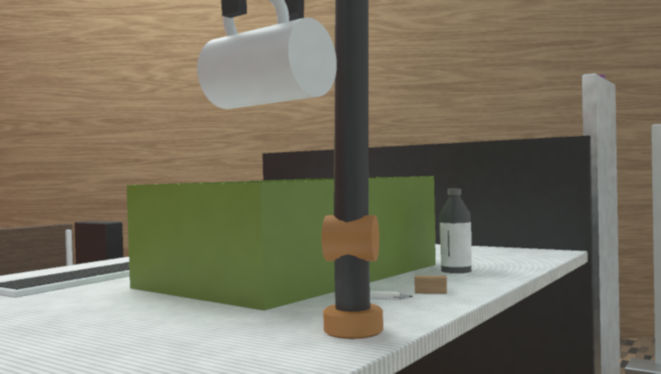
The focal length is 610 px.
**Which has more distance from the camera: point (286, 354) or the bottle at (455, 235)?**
bottle at (455, 235)

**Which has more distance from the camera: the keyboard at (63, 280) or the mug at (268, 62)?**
keyboard

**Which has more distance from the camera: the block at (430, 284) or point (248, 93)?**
block at (430, 284)

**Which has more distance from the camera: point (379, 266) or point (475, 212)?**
point (475, 212)

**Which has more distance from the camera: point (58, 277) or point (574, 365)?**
point (574, 365)

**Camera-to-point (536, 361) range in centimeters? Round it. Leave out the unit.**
179

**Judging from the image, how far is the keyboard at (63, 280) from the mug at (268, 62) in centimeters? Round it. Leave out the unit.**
103

